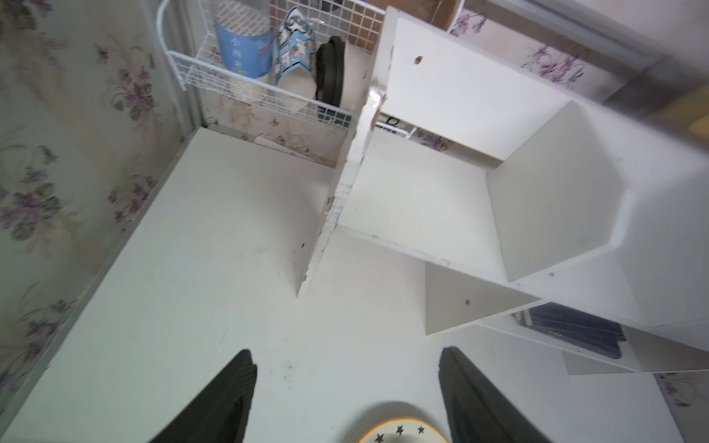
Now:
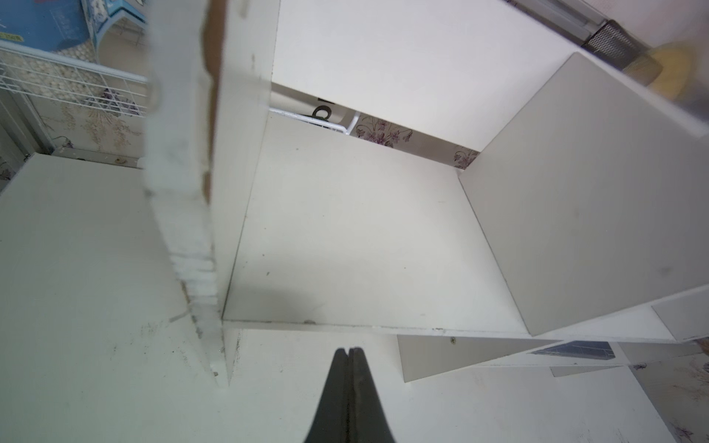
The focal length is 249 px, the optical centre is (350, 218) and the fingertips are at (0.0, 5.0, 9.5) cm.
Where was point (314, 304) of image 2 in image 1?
[376, 225]
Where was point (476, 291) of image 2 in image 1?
[476, 248]
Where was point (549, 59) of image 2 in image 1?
[551, 104]
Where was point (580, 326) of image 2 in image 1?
[542, 280]
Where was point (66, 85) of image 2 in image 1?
[253, 94]
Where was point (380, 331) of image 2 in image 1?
[410, 252]
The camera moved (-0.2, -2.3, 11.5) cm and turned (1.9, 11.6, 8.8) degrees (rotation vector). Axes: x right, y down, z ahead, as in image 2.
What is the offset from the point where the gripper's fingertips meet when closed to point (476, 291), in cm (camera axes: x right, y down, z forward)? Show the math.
Match in image 1: (476, 248)
Lens distortion: small
Corrected for the turn = (476, 248) rotated by (-1.9, -11.6, -8.8) degrees = (422, 239)
Shift in x = 422 − 476 = -54 px
Pixels from centre = 422 − 350 = 72 px
Depth = (focal length × move right − pixels from centre × move ahead) / shift = (249 × (-0.2) − 72 × 11.5) / (-54) = (-49.8 − 828) / (-54) = -877.8 / (-54) = 16.3 cm
Right of the camera ≈ 8.3 cm
Down from the camera ≈ 4.5 cm
From the fingertips = (right, down, depth) − fingertips = (8.3, 4.5, 16.3) − (0.0, 5.0, 9.5) = (8.3, -0.5, 6.8) cm
Would closing now pinch that exact spot? no
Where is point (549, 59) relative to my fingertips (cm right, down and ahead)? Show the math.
Match in image 1: (551, 104)
Lens distortion: small
Corrected for the turn = (551, 104) rotated by (-1.9, -11.6, -8.8) degrees = (461, 105)
Shift in x = 461 − 549 = -88 px
Pixels from centre = 461 − 350 = 111 px
Depth = (focal length × move right − pixels from centre × move ahead) / shift = (249 × (-0.2) − 111 × 11.5) / (-88) = (-49.8 − 1276.5) / (-88) = -1326.3 / (-88) = 15.1 cm
Right of the camera ≈ 12.1 cm
Down from the camera ≈ -9.1 cm
From the fingertips = (right, down, depth) − fingertips = (12.1, -9.1, 15.1) − (0.0, 5.0, 9.5) = (12.1, -14.1, 5.6) cm
Would closing now pinch that exact spot? no
